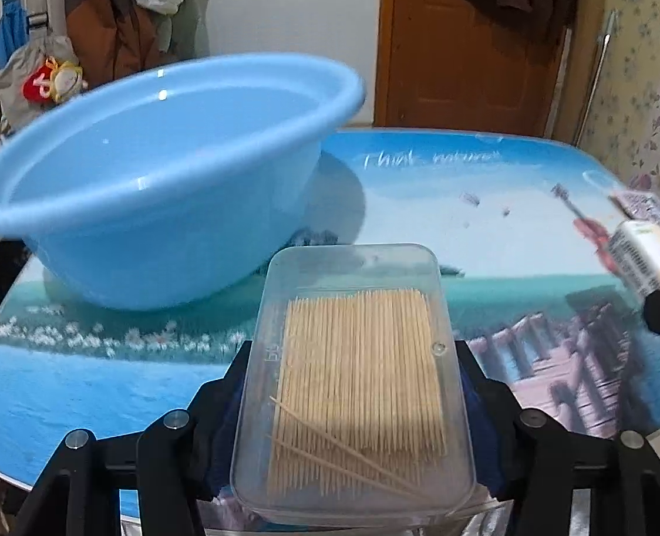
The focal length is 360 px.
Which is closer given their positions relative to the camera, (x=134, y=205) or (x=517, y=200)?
(x=134, y=205)

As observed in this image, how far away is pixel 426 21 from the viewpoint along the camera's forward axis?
1228 mm

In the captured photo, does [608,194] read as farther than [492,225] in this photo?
Yes

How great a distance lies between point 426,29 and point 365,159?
4.452 ft

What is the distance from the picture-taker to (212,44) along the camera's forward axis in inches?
51.47

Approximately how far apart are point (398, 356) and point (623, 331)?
0.164 m

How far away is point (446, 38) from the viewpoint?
127.3 cm

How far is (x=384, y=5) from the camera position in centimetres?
119.2

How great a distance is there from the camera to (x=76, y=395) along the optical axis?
14.3 centimetres

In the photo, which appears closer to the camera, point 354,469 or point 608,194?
point 354,469

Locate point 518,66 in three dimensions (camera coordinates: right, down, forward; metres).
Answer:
(0.862, -0.935, 1.320)

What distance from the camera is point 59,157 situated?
0.217 metres

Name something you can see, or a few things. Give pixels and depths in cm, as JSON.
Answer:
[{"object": "tabletop", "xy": [473, 209], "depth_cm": 25.8}]

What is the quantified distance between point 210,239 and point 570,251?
23.6 cm

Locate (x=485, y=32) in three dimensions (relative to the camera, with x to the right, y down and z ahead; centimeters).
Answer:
(67.0, -103.4, 123.1)

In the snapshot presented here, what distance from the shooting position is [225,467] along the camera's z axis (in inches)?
3.06

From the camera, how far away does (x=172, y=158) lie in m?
0.291

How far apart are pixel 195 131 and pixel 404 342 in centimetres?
26.8
